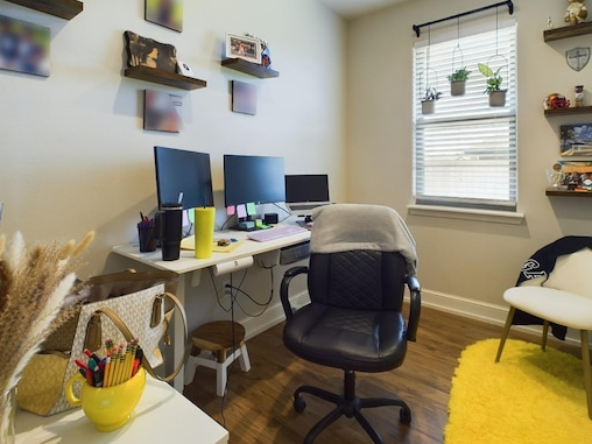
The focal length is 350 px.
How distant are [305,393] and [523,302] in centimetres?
133

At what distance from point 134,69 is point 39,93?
0.44m

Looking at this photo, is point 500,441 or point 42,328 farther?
point 500,441

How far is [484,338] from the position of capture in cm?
253

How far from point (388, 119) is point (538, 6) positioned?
52.1 inches

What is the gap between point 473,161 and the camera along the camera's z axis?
9.45 ft

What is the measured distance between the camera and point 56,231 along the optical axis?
170 cm

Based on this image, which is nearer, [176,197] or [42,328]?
[42,328]

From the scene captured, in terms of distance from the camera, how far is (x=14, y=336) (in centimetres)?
63

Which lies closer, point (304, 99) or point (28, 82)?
point (28, 82)

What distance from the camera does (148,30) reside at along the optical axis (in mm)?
1969

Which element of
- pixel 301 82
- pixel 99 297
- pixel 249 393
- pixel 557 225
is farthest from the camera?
pixel 301 82

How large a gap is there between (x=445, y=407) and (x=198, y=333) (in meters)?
1.41

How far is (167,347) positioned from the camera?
184 centimetres

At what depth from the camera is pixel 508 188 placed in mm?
2724

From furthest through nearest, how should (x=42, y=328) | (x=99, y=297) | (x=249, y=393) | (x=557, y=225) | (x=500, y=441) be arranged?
(x=557, y=225), (x=249, y=393), (x=500, y=441), (x=99, y=297), (x=42, y=328)

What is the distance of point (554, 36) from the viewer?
2.39m

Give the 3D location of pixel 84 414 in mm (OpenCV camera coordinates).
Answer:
(-518, 472, 886)

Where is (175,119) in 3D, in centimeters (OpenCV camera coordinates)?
(-71, -60, 211)

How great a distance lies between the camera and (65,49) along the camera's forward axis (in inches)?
66.1

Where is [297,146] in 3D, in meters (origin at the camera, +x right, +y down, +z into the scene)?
(0.02, -0.64, 3.01)

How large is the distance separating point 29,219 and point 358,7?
121 inches

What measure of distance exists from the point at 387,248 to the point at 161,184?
117 centimetres
